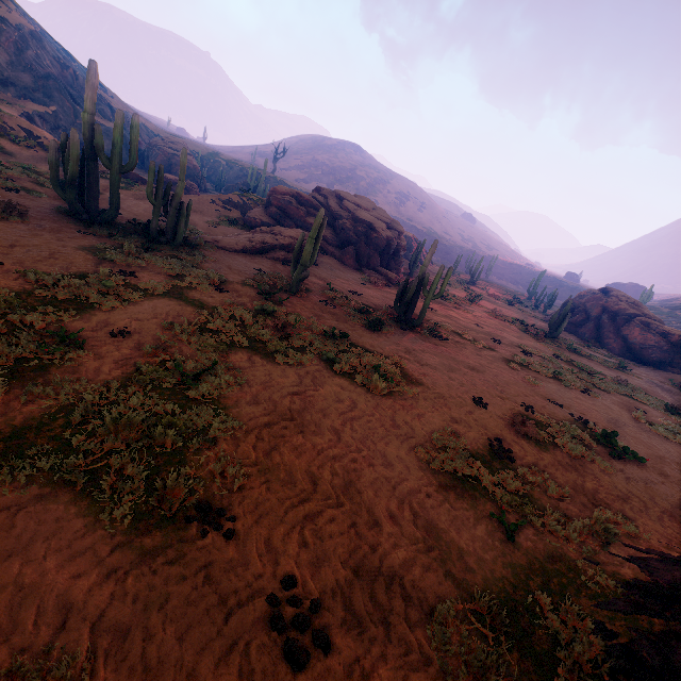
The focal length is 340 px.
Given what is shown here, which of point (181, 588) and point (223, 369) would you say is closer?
point (181, 588)

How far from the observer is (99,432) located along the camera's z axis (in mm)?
4770

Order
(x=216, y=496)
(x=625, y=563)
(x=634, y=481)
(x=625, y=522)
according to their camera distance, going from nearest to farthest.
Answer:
(x=216, y=496) → (x=625, y=563) → (x=625, y=522) → (x=634, y=481)

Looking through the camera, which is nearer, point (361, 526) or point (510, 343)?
point (361, 526)

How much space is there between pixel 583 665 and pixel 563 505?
3262mm

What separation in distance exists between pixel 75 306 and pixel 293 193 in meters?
20.9

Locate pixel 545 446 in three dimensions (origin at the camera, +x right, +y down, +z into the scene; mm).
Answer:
(5409, 2796, 8992)

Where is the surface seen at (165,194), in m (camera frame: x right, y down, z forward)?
(-7.10, -5.94, 13.81)

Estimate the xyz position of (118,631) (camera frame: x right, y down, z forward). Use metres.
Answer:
(-1.97, 2.59, 3.03)

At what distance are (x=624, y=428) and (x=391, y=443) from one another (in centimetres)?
1079

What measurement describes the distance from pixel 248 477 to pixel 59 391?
128 inches

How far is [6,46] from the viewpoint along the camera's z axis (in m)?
30.8

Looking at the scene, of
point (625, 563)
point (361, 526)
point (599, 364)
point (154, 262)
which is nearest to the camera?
point (361, 526)

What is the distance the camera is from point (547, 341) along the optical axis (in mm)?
23375

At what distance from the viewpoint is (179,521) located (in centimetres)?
407

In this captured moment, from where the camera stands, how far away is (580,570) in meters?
5.23

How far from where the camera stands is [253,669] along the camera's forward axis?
3.08m

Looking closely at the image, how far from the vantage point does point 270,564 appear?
3.98 meters

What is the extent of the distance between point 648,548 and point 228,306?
35.1ft

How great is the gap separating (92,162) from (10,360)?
11.7 m

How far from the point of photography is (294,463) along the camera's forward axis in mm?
5539

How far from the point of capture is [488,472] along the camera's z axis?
23.1 ft

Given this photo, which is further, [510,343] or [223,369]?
[510,343]
